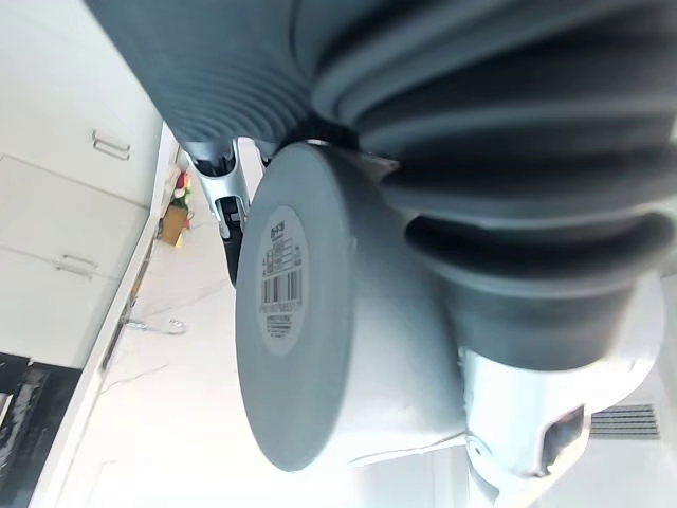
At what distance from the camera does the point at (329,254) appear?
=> About 7.6cm
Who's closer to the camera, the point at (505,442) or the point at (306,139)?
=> The point at (505,442)
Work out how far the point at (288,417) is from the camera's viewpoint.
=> About 8.4cm
